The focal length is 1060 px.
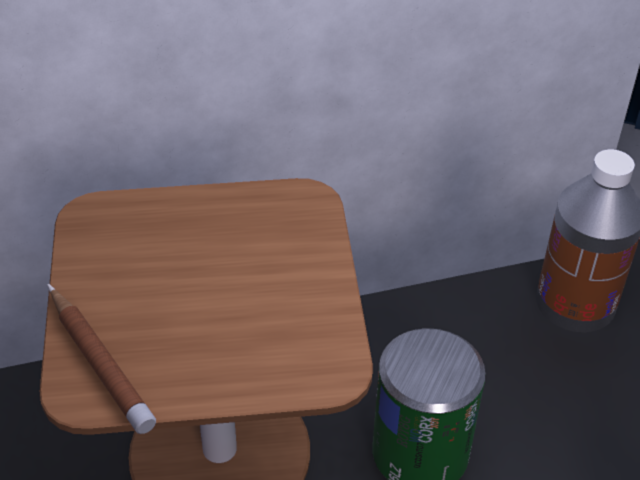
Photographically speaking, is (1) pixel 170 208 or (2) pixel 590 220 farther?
(2) pixel 590 220

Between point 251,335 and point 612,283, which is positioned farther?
point 612,283

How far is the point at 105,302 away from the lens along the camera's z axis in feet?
2.20

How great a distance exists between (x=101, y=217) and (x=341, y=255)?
0.547ft

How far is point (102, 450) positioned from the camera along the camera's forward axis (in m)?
0.82

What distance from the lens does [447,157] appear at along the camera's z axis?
131.0cm

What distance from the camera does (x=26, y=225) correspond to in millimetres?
1203

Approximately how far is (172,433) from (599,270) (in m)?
0.36

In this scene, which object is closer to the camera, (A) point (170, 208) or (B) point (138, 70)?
(A) point (170, 208)

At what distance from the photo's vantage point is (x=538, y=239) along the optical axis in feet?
4.82

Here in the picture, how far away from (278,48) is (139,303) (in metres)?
0.52

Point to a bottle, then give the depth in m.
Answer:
(591,246), 0.835 m

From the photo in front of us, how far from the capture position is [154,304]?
671 mm

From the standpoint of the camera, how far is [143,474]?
2.604 feet

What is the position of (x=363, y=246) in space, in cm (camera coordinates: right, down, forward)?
(5.7, 0.8, 138.2)

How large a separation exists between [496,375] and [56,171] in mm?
552

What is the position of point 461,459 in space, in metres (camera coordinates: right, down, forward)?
(0.103, 0.160, 0.776)

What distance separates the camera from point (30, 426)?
2.730 feet
